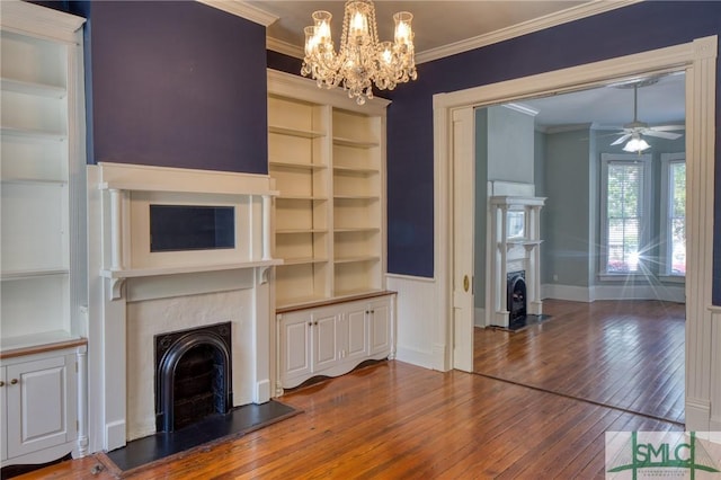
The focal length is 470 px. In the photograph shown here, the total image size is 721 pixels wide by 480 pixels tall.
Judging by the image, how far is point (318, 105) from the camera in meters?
4.65

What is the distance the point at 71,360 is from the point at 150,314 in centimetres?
51

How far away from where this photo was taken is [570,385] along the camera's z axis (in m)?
4.23

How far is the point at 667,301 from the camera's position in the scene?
26.1ft

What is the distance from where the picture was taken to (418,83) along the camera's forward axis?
15.7 feet

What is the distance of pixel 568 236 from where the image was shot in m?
8.53

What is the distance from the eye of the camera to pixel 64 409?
2893 millimetres

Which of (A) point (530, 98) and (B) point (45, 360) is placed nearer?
(B) point (45, 360)

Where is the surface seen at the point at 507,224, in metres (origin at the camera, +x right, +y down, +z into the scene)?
(2.08, -0.22, 6.66)

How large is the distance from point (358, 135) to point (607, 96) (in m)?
3.73

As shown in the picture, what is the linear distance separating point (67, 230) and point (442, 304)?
3242mm

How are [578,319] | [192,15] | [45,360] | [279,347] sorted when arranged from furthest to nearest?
[578,319] → [279,347] → [192,15] → [45,360]

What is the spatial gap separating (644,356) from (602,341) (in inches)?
24.3

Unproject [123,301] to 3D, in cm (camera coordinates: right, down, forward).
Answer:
(-153, 39, 302)

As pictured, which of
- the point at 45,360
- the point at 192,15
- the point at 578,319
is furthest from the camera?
the point at 578,319

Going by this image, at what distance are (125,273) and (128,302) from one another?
11.1 inches

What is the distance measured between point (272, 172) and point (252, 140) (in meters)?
0.66

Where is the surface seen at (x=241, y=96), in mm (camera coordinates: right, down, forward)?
(-931, -1126, 3684)

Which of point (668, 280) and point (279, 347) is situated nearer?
point (279, 347)

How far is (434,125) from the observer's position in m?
4.66

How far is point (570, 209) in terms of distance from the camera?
8516 mm

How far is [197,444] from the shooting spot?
3.07 meters

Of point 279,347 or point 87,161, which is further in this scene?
point 279,347
